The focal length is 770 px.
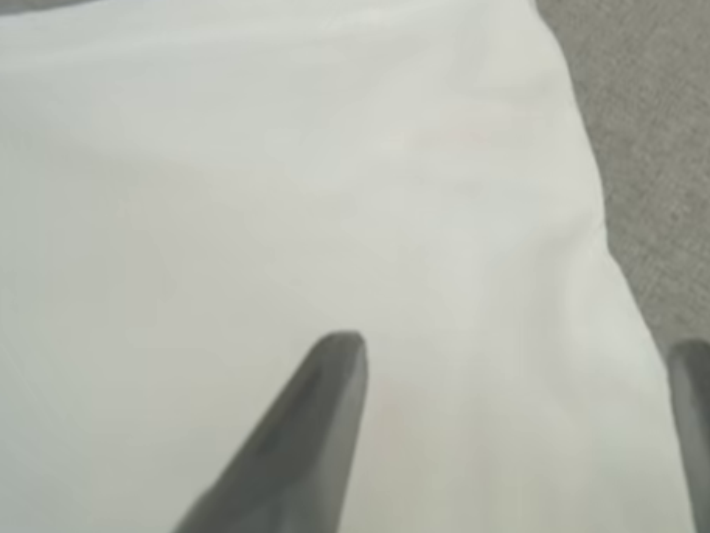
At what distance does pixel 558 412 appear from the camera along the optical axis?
5.39 inches

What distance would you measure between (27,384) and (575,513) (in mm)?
100

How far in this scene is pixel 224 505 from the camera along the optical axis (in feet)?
0.266

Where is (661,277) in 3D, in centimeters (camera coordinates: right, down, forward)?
(6.4, 0.2, 15.3)

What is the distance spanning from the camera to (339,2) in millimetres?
189

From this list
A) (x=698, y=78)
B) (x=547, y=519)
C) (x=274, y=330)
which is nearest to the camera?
(x=547, y=519)

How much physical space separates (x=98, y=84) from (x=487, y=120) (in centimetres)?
8.6

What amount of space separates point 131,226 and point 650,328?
0.348ft

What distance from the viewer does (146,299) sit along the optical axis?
154 millimetres

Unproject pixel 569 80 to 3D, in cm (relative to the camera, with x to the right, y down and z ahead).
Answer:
(5.1, -4.4, 17.6)

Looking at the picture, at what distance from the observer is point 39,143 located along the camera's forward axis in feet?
0.569

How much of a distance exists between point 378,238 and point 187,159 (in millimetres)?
45

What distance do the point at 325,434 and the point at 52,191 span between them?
102mm

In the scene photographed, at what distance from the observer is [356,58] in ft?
0.596

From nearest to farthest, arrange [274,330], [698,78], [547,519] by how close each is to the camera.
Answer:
[547,519]
[274,330]
[698,78]

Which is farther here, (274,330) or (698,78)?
(698,78)

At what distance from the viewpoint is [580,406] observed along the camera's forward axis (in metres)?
0.137

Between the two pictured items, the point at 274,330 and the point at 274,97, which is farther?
the point at 274,97

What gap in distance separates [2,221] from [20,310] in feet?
0.067

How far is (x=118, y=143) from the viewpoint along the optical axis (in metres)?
0.174

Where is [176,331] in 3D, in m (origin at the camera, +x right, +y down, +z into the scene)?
(-0.032, 0.012, 0.151)

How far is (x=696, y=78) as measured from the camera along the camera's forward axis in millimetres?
177

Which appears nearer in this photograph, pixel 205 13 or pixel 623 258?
pixel 623 258
